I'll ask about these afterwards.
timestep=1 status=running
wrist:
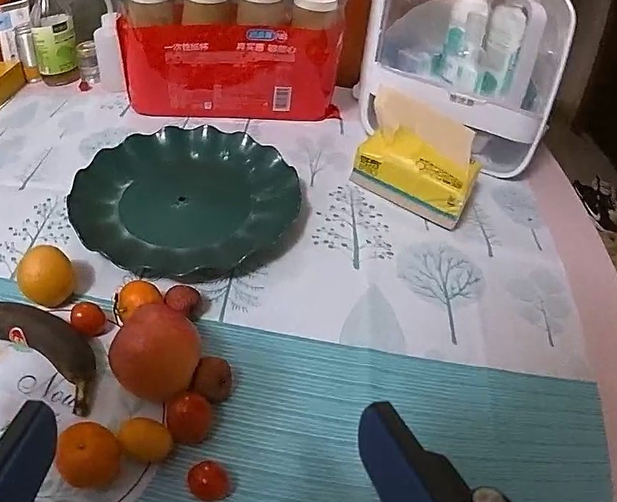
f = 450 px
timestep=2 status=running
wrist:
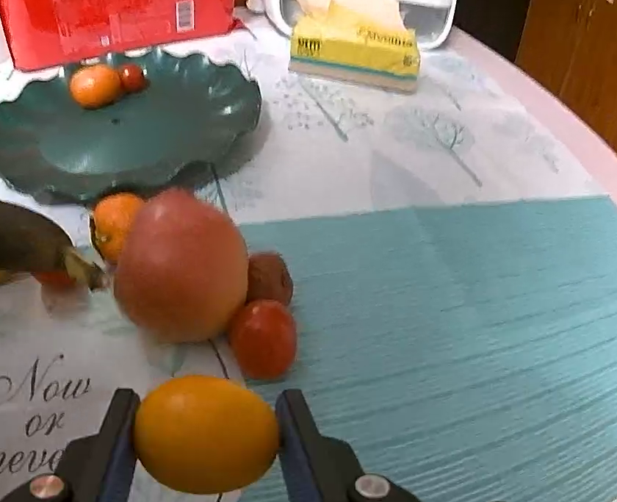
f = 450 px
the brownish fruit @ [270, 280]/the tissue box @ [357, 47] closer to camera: The brownish fruit.
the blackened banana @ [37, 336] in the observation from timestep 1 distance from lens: 29.6cm.
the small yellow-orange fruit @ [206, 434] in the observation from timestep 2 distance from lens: 9.3cm.
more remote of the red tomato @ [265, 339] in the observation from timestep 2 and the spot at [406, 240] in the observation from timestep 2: The spot at [406, 240] in the observation from timestep 2.
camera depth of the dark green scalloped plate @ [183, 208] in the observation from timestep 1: 45.3cm.
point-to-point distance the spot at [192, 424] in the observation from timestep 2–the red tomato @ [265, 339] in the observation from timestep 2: 10.2cm.
